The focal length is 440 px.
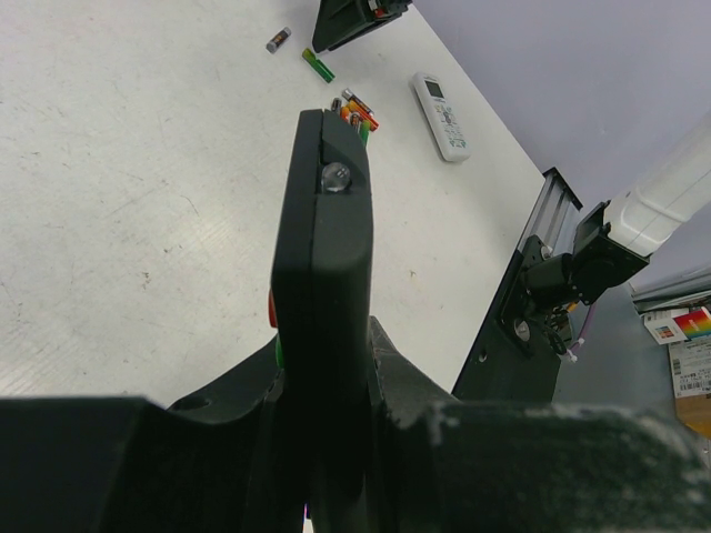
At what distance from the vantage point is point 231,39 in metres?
0.425

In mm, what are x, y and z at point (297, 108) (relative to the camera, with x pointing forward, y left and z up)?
(445, 57, 167)

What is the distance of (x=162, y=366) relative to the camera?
0.929 feet

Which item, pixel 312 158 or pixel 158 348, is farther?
pixel 158 348

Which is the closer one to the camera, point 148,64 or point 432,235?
point 148,64

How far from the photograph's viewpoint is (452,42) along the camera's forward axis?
727mm

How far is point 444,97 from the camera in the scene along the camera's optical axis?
1.950ft

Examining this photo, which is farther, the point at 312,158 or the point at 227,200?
the point at 227,200

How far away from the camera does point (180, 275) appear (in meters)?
0.312

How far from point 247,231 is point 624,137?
641 mm

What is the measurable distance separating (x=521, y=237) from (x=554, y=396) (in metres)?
0.225

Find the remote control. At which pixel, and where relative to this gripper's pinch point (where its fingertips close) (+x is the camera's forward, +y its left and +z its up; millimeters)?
(442,119), offset (421, -122, 216)

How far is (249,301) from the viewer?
1.105ft

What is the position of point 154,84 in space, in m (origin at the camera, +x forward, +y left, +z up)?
(0.355, 0.162, 0.153)

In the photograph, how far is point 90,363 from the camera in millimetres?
260

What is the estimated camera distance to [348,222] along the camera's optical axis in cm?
6.8

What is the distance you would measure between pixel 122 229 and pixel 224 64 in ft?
0.659

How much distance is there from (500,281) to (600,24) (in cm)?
40.8
